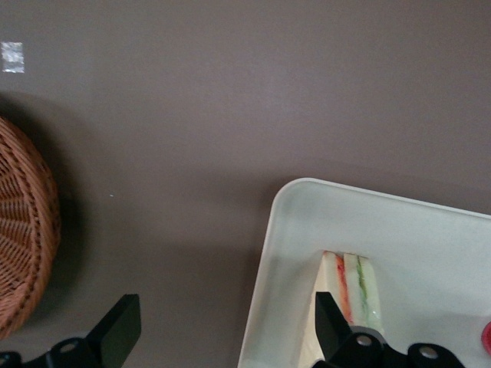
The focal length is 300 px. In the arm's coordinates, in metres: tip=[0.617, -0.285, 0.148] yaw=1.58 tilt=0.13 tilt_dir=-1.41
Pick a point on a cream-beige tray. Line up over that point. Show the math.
Cream-beige tray: at (295, 229)
Where the gripper would land: (252, 213)
Gap right in the image ≈ 0.044 m
Gap up in the image ≈ -0.014 m
Image right, in the arm's axes = (cos(yaw), sin(yaw)) = (cos(1.58), sin(1.58)) = (-0.009, 1.000)
Image up, in the arm's axes = (-sin(yaw), cos(yaw)) = (-1.000, -0.009)
Move = gap right × image right + gap up × image up = 0.044 × (-0.009, 1.000) + (-0.014) × (-1.000, -0.009) = (0.014, 0.044) m
New position = tip + move = (0.617, -0.285) + (0.014, 0.044) = (0.631, -0.241) m
Length of the move = √(0.014² + 0.044²) = 0.046 m
Lined up already (within 0.02 m)? 0.046 ≥ 0.02, so no
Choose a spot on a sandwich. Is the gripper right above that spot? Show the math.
Sandwich: at (351, 295)
Where the gripper would land: (252, 213)
Gap right in the image ≈ 0.094 m
Gap up in the image ≈ -0.065 m
Image right, in the arm's axes = (cos(yaw), sin(yaw)) = (cos(1.58), sin(1.58)) = (-0.009, 1.000)
Image up, in the arm's axes = (-sin(yaw), cos(yaw)) = (-1.000, -0.009)
Move = gap right × image right + gap up × image up = 0.094 × (-0.009, 1.000) + (-0.065) × (-1.000, -0.009) = (0.064, 0.095) m
New position = tip + move = (0.617, -0.285) + (0.064, 0.095) = (0.681, -0.190) m
Length of the move = √(0.064² + 0.095²) = 0.115 m
Lined up (within 0.02 m)? 0.115 ≥ 0.02, so no
